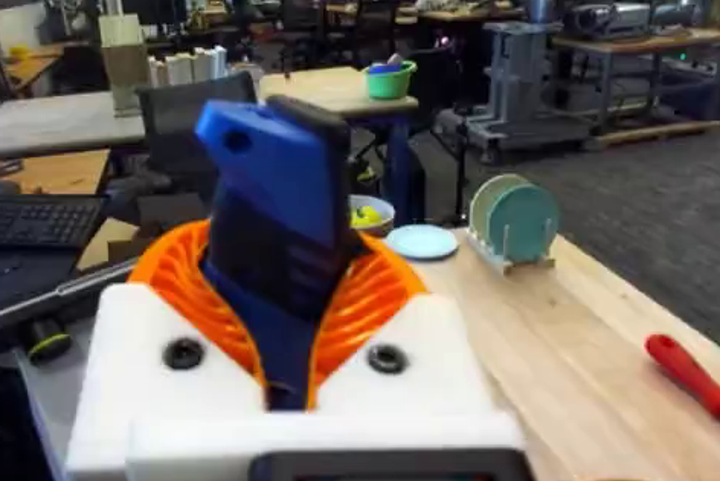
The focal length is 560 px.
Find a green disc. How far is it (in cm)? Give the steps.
Location: (523, 211)
Edge pixels: (505, 257), (540, 188)
Size in pixels = sqrt((540 - 505)^2 + (257 - 188)^2) = 77 px
Real size ≈ 11.3 cm
Distance from the camera = focal length * real size / size in pixels = 560 * 11.3 / 77 = 82.2 cm
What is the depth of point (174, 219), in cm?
125.0
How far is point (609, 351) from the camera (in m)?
0.65
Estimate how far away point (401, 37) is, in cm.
395.5
